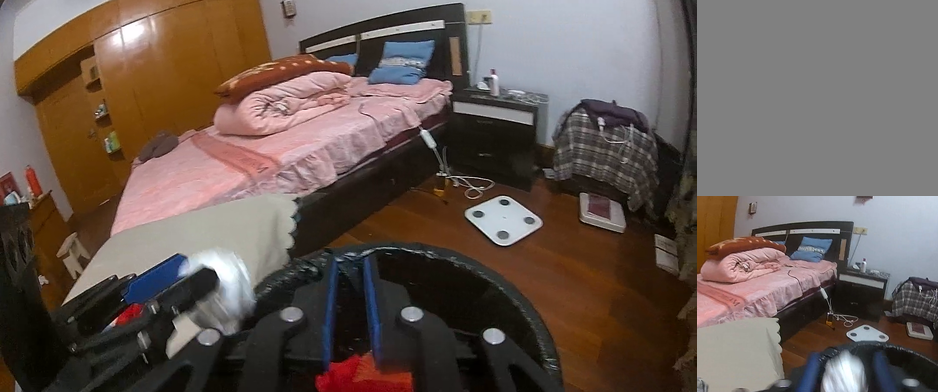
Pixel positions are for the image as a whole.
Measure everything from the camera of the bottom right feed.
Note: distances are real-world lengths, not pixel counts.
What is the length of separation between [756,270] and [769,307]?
0.434 meters

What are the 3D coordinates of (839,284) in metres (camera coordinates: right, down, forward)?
(0.218, -0.099, 1.550)

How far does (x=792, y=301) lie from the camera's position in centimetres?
118.1

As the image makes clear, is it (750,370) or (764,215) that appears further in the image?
(764,215)

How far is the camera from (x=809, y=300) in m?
1.340

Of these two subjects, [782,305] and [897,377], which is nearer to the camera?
[897,377]

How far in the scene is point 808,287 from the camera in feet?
4.379

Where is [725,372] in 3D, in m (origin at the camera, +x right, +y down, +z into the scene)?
(-0.200, 0.149, 0.245)

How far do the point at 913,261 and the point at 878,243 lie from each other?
1.489 feet

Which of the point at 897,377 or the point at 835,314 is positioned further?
the point at 835,314

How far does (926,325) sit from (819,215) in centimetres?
187.9

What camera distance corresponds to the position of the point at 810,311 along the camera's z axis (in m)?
1.391

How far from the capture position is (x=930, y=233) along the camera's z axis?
1251 mm

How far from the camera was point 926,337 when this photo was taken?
3.610 ft

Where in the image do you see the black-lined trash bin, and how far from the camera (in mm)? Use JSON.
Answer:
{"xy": [933, 364], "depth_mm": 239}

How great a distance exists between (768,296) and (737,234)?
279.5cm

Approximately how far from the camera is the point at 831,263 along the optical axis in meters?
1.773

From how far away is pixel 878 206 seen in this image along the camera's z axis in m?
1.476

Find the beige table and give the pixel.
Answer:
[709, 349]

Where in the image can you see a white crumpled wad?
[845,387]
